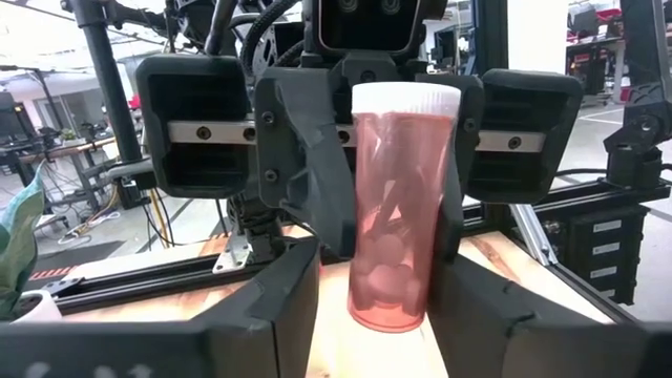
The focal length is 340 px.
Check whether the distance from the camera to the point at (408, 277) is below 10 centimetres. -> yep
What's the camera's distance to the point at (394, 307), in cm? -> It's about 8 centimetres away.
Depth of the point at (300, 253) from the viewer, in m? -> The camera is 0.09 metres from the point at (300, 253).
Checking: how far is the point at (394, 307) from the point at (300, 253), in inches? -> That's roughly 1 inch.
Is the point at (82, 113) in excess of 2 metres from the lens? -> yep
